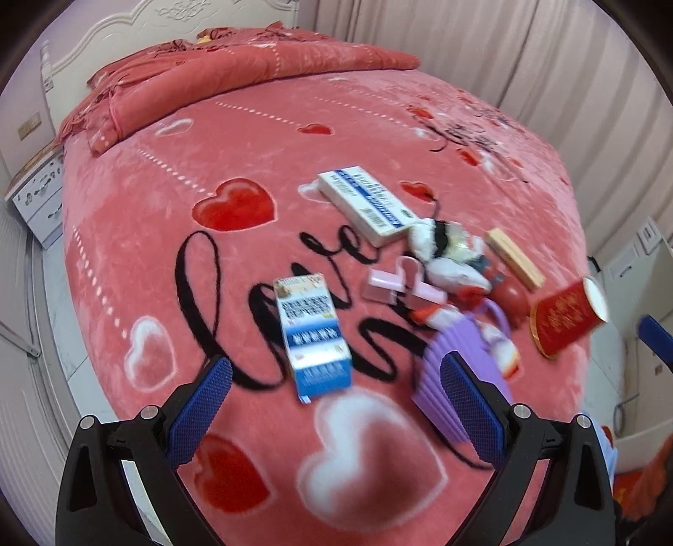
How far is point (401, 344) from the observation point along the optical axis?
197 mm

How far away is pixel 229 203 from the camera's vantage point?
0.255 meters

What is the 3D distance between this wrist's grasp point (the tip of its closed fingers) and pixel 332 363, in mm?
27

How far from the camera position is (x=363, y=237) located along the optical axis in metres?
0.252

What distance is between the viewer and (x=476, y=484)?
132 mm

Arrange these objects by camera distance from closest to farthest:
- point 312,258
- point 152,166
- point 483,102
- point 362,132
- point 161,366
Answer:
1. point 161,366
2. point 312,258
3. point 152,166
4. point 362,132
5. point 483,102

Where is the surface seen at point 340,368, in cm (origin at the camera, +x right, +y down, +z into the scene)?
(0.4, 4.9, 15.6)

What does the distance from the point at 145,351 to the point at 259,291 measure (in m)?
0.110

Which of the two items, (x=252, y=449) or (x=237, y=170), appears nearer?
(x=252, y=449)

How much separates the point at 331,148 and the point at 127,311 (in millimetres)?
340

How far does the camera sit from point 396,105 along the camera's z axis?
1.775ft

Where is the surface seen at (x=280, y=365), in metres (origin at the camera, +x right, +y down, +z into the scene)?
(-0.038, 0.054, 0.175)

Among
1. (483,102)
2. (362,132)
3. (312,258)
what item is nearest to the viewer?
(312,258)

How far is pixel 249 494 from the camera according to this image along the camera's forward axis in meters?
0.120

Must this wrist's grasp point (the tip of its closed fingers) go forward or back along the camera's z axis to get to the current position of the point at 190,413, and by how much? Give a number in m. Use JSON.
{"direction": "back", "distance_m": 0.059}

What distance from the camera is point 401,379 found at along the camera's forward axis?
18.1 centimetres

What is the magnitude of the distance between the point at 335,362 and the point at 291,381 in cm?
3.8

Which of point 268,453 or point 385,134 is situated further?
point 385,134

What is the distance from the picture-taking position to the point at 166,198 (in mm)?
252

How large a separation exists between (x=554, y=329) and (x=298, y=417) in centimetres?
24.9

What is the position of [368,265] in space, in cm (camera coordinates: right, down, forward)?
(3.2, -2.2, 23.5)

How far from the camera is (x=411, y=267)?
0.218 metres

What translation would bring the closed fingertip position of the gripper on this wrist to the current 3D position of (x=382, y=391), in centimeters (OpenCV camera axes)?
(3.5, 3.9, 4.3)

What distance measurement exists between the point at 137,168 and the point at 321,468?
17.88 inches

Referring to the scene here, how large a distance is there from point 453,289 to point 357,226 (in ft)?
0.364

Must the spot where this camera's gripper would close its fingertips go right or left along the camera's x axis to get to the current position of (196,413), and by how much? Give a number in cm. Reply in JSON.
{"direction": "left", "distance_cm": 5.0}

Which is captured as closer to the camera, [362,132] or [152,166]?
[152,166]
